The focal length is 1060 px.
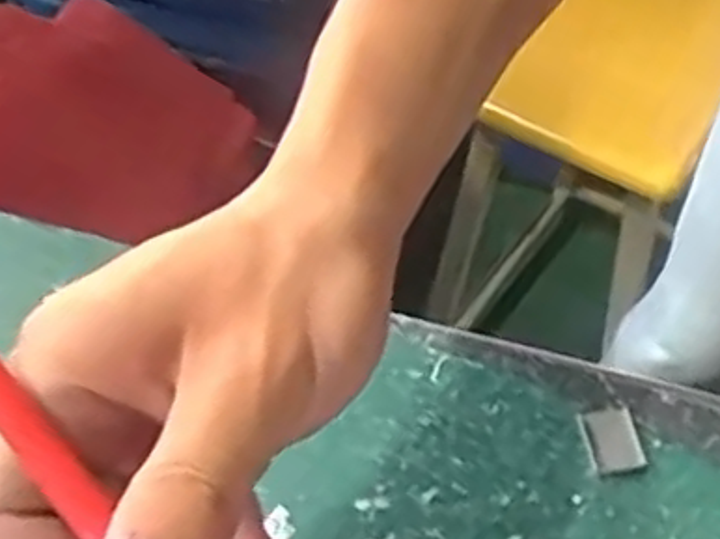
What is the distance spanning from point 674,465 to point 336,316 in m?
0.159

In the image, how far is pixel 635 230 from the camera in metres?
0.921

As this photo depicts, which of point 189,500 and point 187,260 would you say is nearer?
point 189,500

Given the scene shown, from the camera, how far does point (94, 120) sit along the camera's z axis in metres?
1.229

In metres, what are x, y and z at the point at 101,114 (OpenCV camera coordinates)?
(-0.286, -0.173, 1.235)

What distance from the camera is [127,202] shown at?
4.394ft

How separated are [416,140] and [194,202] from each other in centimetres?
117.4

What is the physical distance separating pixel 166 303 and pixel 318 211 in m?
0.044

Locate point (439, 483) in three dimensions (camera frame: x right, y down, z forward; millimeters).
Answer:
(26, 71, 348)

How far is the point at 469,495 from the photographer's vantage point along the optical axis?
0.344 meters

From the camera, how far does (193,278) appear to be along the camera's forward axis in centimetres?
24.7

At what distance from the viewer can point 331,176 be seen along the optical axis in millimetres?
274

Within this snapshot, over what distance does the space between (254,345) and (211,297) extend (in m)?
0.016

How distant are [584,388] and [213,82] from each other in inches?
45.04

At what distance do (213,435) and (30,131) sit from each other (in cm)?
97.5

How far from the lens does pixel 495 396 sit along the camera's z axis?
368 mm

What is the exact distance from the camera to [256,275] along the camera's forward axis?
0.819 ft

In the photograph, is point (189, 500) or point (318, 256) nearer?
point (189, 500)

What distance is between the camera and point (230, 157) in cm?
146.5

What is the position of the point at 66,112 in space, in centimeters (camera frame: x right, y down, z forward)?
(-31.0, -16.7, 118.1)
